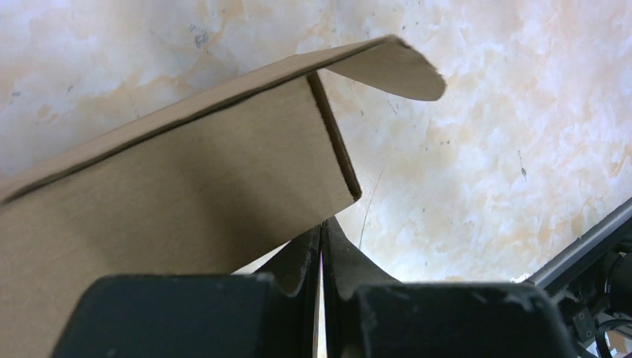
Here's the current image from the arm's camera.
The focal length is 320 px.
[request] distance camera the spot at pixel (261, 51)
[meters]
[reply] Approximately 0.182 meters.
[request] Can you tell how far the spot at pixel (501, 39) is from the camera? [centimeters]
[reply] Maybe 22.9 centimeters.
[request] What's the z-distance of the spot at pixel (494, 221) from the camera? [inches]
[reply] Roughly 9.7 inches from the viewpoint.
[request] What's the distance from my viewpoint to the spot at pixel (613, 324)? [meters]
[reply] Close to 0.280 meters.
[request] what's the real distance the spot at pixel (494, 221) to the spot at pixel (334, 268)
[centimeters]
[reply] I get 20.8 centimeters.
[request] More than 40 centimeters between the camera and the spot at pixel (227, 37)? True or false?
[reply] False.
